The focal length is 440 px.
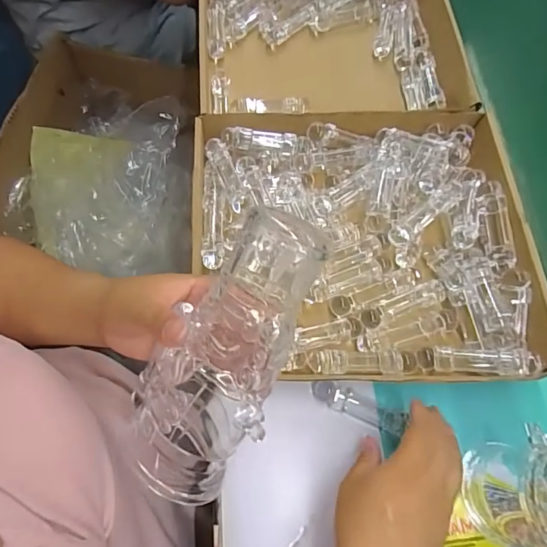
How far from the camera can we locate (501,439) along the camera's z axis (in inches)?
17.27

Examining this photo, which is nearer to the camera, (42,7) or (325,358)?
(325,358)

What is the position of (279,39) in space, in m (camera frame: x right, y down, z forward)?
(0.004, -0.313, 0.580)

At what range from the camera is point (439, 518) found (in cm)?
33.1

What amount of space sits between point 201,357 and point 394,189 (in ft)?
1.087

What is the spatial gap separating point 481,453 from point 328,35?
0.515 meters

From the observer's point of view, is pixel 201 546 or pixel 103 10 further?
pixel 103 10

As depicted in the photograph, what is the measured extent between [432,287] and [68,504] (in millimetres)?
366

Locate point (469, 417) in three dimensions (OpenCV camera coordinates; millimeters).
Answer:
(174, 131, 449)

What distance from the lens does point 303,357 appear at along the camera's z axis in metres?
0.424

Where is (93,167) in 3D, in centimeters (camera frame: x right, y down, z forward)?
(-33.1, -19.4, 75.3)

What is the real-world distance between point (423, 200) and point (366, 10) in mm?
298

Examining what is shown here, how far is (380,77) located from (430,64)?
0.058 meters

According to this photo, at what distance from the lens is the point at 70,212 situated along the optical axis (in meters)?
0.675

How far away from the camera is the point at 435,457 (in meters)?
0.346

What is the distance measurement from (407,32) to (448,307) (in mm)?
363

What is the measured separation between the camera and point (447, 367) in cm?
43.0

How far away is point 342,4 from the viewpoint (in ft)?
1.938

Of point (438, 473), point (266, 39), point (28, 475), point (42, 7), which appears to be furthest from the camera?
point (42, 7)

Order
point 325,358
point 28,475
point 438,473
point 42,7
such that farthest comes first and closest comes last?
point 42,7, point 325,358, point 438,473, point 28,475

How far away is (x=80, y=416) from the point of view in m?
0.320

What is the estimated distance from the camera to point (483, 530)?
405mm

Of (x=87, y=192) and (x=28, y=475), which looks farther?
(x=87, y=192)
